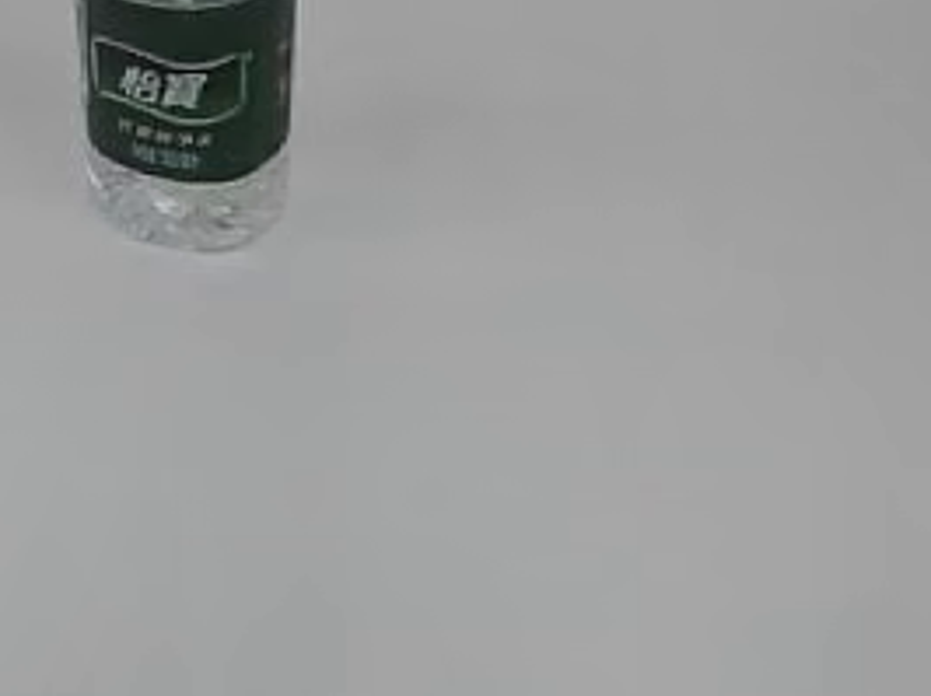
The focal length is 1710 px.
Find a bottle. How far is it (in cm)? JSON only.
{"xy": [187, 47], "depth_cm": 44.5}
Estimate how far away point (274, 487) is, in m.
0.45
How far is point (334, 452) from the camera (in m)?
0.46
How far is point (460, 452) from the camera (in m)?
0.46
